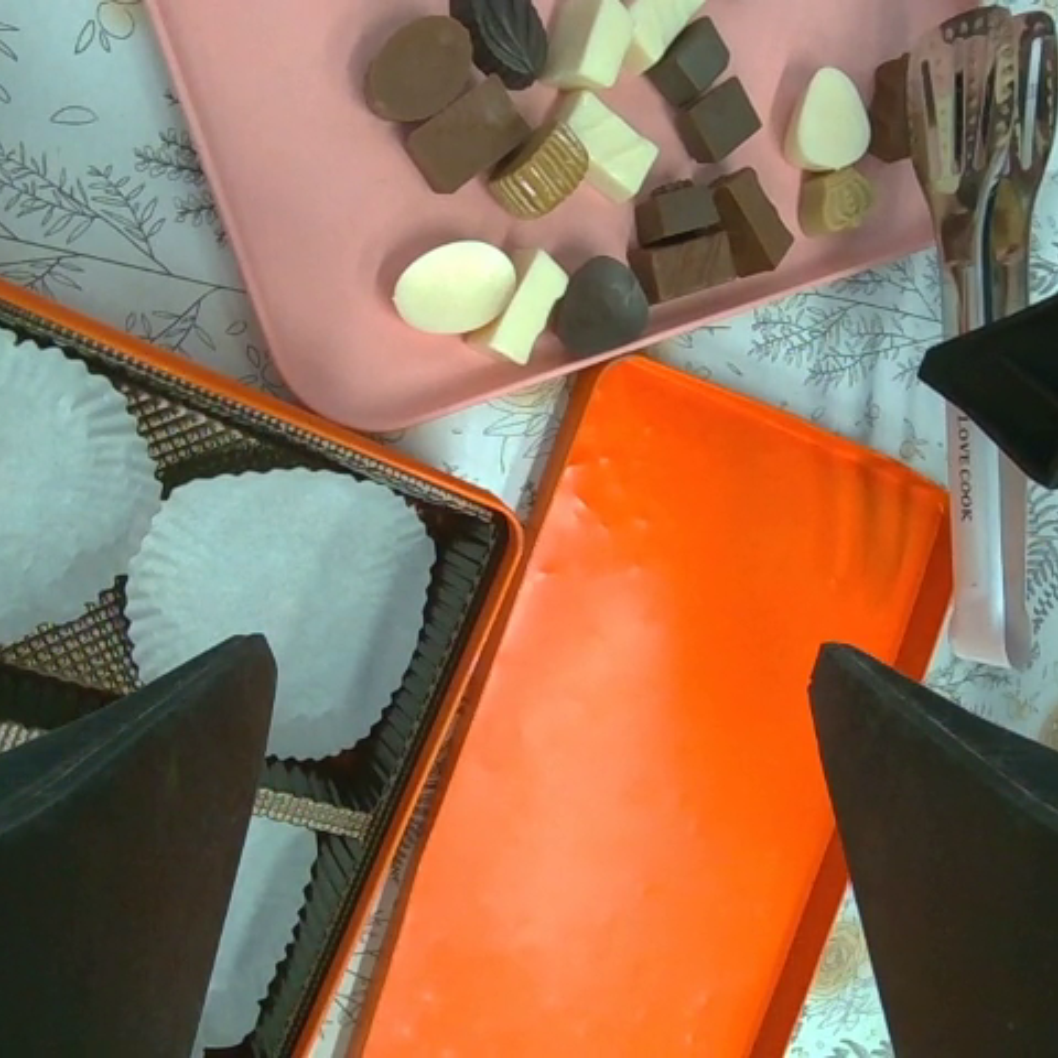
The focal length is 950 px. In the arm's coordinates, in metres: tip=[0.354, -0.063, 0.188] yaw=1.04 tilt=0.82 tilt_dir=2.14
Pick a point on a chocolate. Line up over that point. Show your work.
Chocolate: pixel (474, 133)
Where the gripper would land: (321, 520)
Gap right in the picture ≈ 0.049 m
Gap up in the picture ≈ 0.118 m
Picture right, in the arm's axes = (cos(yaw), sin(yaw)) = (cos(1.04), sin(1.04)) = (0.506, 0.862)
Picture up, in the arm's axes = (-sin(yaw), cos(yaw)) = (-0.862, 0.506)
Move = gap right × picture right + gap up × picture up = 0.049 × (0.506, 0.862) + 0.118 × (-0.862, 0.506) = (-0.077, 0.102) m
Target = tip + move = (0.354, -0.063) + (-0.077, 0.102) = (0.277, 0.039) m
Distance to move = √((-0.077)² + 0.102²) = 0.128 m
Lined up before moving (within 0.02 m)? 0.128 ≥ 0.02, so no
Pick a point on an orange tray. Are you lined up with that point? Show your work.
Orange tray: pixel (629, 880)
Where the gripper would land: (321, 520)
Gap right in the picture ≈ 0.125 m
Gap up in the picture ≈ -0.160 m
Picture right, in the arm's axes = (cos(yaw), sin(yaw)) = (cos(1.04), sin(1.04)) = (0.506, 0.862)
Picture up, in the arm's axes = (-sin(yaw), cos(yaw)) = (-0.862, 0.506)
Move = gap right × picture right + gap up × picture up = 0.125 × (0.506, 0.862) + (-0.160) × (-0.862, 0.506) = (0.201, 0.027) m
Target = tip + move = (0.354, -0.063) + (0.201, 0.027) = (0.555, -0.036) m
Distance to move = √(0.201² + 0.027²) = 0.203 m
Lined up (within 0.02 m)? 0.203 ≥ 0.02, so no
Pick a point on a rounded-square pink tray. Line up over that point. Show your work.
Rounded-square pink tray: pixel (331, 210)
Where the gripper would land: (321, 520)
Gap right in the picture ≈ 0.008 m
Gap up in the picture ≈ 0.095 m
Picture right, in the arm's axes = (cos(yaw), sin(yaw)) = (cos(1.04), sin(1.04)) = (0.506, 0.862)
Picture up, in the arm's axes = (-sin(yaw), cos(yaw)) = (-0.862, 0.506)
Move = gap right × picture right + gap up × picture up = 0.008 × (0.506, 0.862) + 0.095 × (-0.862, 0.506) = (-0.078, 0.055) m
Target = tip + move = (0.354, -0.063) + (-0.078, 0.055) = (0.276, -0.008) m
Distance to move = √((-0.078)² + 0.055²) = 0.095 m
Lined up before moving (within 0.02 m)? 0.095 ≥ 0.02, so no
